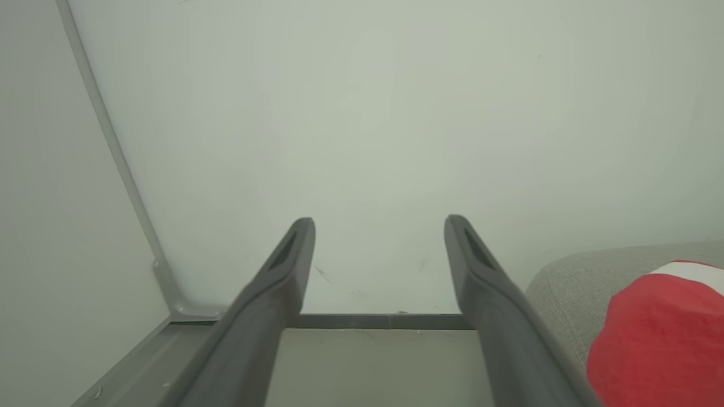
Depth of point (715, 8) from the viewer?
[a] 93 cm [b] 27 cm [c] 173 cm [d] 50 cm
d
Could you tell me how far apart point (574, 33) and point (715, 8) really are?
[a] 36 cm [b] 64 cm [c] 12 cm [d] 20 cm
d
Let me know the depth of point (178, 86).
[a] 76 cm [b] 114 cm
a
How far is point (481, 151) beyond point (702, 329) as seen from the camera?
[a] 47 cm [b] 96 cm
a
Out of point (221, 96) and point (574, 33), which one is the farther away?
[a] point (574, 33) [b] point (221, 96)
b
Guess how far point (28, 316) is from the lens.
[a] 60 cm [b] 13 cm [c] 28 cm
a
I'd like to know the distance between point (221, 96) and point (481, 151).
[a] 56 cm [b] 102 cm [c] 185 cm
a
